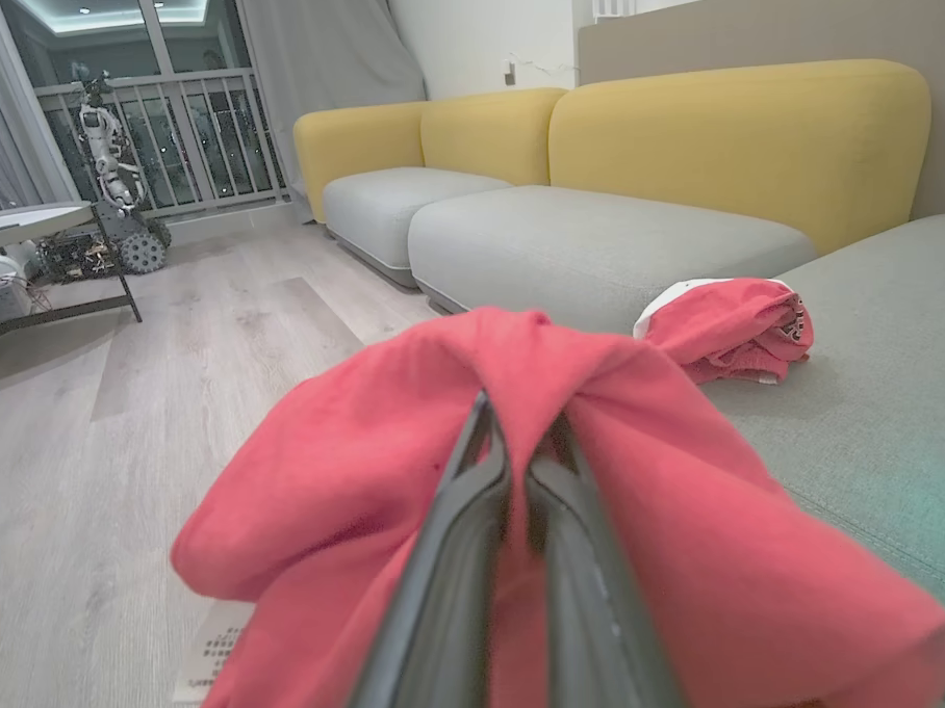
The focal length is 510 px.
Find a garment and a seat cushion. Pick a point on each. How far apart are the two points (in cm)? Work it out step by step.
Garment: pixel (725, 323), depth ≈ 49.0 cm
Seat cushion: pixel (572, 253), depth ≈ 107.4 cm
Gap across the image ≈ 19.0 cm
Depth gap = 107.4 − 49.0 = 58.4 cm
Distance = √(gap across the image² + depth gap²) = √(19.0² + 58.4²) = 61.4 cm
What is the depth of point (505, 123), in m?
2.120
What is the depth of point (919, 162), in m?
1.142
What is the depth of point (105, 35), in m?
2.933
